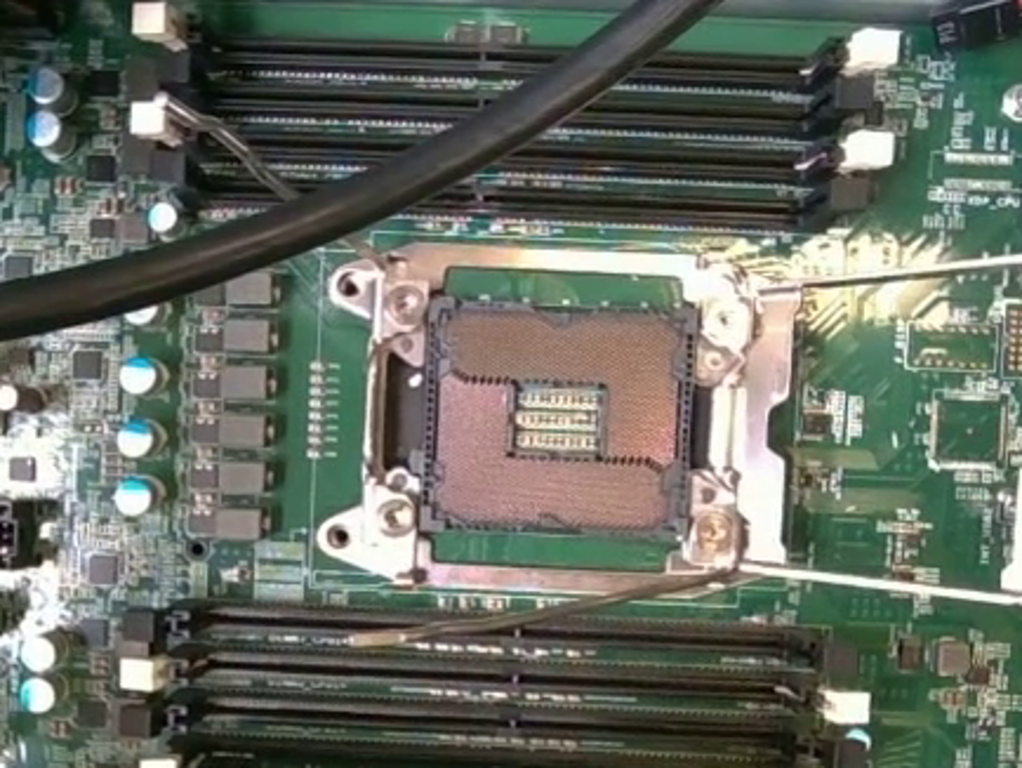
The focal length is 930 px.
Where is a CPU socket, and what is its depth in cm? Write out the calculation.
Position in the image: (519, 415)
Edges: (369, 411), (766, 430)
Apparent span = sqrt((766 - 369)**2 + (430 - 411)**2) = 397 px
True span ~ 8.6 cm
Depth = focal length * true span / apparent span = 930 * 8.6 / 397 = 20.1 cm
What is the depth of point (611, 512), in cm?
20.7
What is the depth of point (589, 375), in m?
0.206
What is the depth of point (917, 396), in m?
0.207
